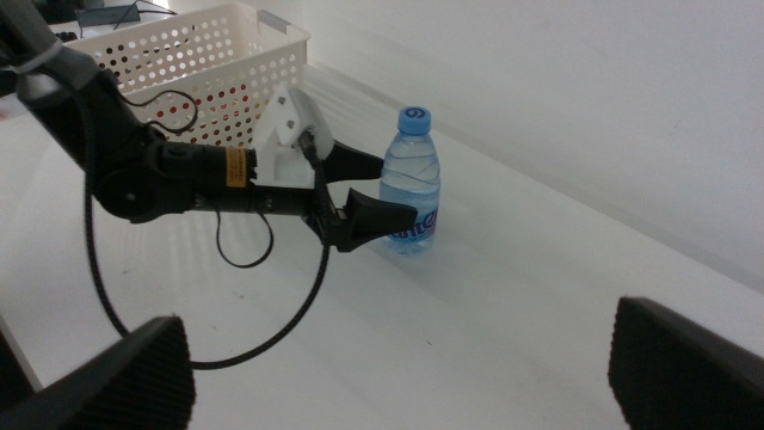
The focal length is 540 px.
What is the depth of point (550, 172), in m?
0.762
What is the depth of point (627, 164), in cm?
67.3
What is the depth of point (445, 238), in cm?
63.1
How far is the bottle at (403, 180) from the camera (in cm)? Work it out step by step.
Real span: about 6.0 cm
Opposite edges: (381, 180), (439, 180)
Span in pixels = 439 - 381 = 58 px
Depth = focal length * real span / span in pixels = 540 * 6.0 / 58 = 55.9 cm
